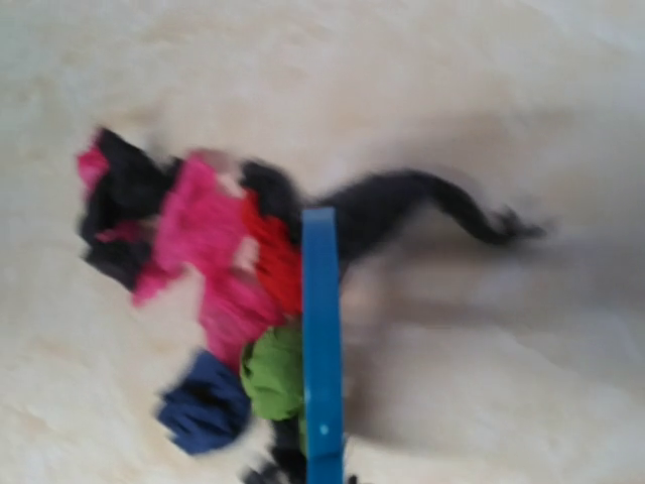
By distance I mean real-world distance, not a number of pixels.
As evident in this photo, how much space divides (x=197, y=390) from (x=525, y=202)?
0.161 meters

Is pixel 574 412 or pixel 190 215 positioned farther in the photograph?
pixel 190 215

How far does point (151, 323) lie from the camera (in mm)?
256

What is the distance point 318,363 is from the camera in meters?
0.104

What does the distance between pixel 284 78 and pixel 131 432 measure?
197mm

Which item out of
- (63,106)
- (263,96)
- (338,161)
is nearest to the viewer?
(338,161)

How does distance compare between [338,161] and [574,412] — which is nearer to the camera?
[574,412]

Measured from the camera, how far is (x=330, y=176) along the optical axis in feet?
0.725

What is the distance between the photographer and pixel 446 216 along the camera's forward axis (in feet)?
0.641

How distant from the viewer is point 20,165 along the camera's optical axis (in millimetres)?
335

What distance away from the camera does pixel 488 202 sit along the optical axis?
189mm

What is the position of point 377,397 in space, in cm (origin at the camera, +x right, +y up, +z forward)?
(2.4, -6.1, 19.8)

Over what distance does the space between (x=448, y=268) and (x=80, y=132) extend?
245 mm

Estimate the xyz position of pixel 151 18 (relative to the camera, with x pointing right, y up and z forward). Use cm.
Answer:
(-10.1, 13.7, 29.1)

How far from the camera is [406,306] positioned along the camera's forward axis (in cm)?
19.8

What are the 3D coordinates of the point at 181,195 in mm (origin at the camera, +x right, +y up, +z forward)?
(-65, 22, 240)

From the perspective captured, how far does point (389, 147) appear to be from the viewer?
21.0 centimetres

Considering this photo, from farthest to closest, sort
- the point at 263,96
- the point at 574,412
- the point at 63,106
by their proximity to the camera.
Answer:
the point at 63,106 > the point at 263,96 > the point at 574,412

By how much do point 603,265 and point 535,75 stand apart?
0.078 metres

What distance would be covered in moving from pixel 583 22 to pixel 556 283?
10.3 centimetres

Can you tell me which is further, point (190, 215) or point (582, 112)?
point (190, 215)

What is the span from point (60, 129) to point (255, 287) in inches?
7.73

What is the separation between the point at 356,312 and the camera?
20.7cm
